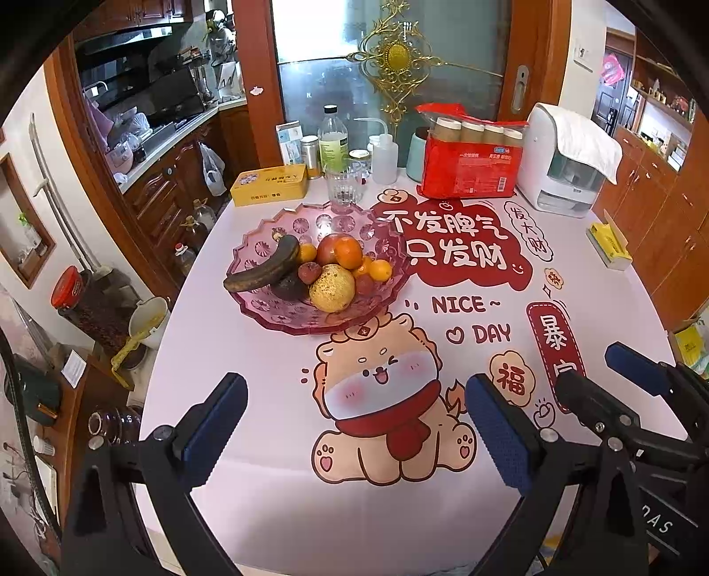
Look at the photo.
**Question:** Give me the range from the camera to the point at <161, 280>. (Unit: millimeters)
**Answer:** The point at <161, 280> sits about 1120 millimeters away.

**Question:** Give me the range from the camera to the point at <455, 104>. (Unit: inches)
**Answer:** Roughly 18.1 inches.

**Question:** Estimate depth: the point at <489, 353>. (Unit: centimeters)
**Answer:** The depth is 36.8 centimeters.

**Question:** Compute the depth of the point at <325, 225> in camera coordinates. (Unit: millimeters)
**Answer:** Around 486 millimeters.

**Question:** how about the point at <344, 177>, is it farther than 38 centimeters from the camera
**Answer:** Yes.

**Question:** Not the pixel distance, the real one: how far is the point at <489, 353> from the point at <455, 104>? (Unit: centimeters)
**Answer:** Close to 52.5 centimeters.

